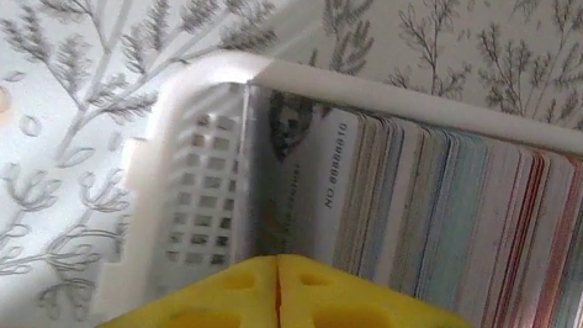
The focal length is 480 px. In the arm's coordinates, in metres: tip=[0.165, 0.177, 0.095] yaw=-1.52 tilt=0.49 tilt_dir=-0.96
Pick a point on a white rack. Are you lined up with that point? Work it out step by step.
White rack: pixel (185, 173)
Where the gripper would land: (175, 158)
Offset right in the image ≈ 0.004 m
Offset up in the image ≈ -0.006 m
Image right, in the arm's axes = (cos(yaw), sin(yaw)) = (cos(-1.52), sin(-1.52)) = (0.051, -0.999)
Image up, in the arm's axes = (-sin(yaw), cos(yaw)) = (0.999, 0.051)
Move = offset right × image right + offset up × image up = 0.004 × (0.051, -0.999) + (-0.006) × (0.999, 0.051) = (-0.006, -0.004) m
New position = tip + move = (0.165, 0.177) + (-0.006, -0.004) = (0.159, 0.173) m
Distance to move = √((-0.006)² + (-0.004)²) = 0.007 m
Lined up (within 0.02 m)? 0.007 < 0.02, so yes
